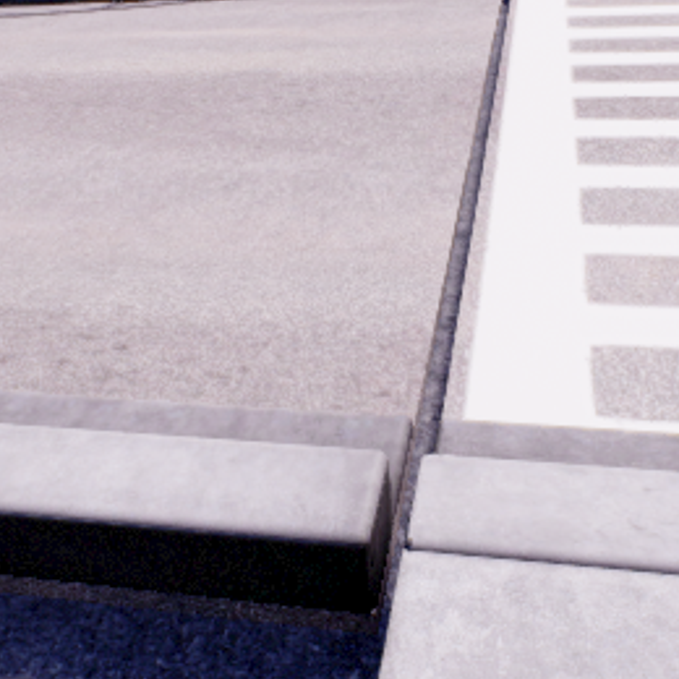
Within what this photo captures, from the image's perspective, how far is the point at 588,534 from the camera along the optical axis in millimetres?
2166

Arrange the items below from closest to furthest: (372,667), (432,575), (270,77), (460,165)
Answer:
1. (432,575)
2. (372,667)
3. (460,165)
4. (270,77)

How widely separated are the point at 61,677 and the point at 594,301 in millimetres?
2336

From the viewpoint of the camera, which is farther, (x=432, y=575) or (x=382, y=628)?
(x=382, y=628)

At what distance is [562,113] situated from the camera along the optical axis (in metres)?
5.19

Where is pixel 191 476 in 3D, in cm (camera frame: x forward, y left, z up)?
(249, 41, -37)

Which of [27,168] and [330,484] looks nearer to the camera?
[330,484]

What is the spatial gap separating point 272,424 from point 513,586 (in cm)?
112

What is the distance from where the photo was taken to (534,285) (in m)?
3.61

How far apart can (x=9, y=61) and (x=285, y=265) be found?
484cm

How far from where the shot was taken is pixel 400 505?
2767 millimetres

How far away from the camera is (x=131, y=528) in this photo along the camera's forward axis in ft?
7.91

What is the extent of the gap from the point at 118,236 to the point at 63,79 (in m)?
3.08

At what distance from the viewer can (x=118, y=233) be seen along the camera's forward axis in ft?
14.4

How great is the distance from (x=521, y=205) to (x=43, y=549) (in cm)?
277

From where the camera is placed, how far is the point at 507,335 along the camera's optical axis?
335 centimetres

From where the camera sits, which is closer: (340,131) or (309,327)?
(309,327)

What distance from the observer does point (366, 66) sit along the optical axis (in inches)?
250

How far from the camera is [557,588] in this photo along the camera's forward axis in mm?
2083

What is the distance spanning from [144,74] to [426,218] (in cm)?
356

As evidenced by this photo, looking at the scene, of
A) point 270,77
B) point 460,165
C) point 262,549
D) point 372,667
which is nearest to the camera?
point 262,549

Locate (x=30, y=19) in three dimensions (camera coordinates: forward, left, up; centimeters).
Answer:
(867, 328, 343)

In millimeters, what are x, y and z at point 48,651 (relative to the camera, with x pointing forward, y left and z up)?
(2681, 848, -892)
